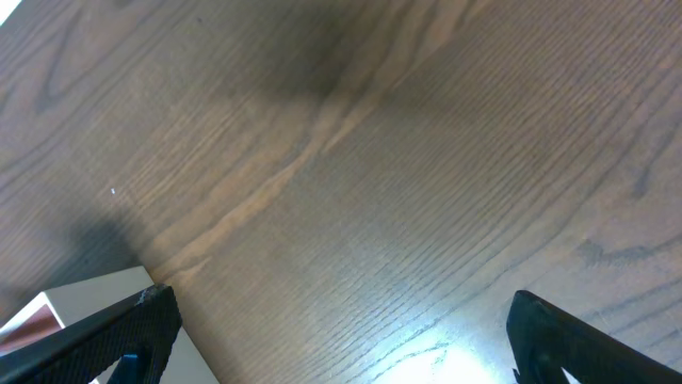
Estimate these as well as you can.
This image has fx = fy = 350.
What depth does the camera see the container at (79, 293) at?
0.258 m
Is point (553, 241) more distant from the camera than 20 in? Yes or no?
no
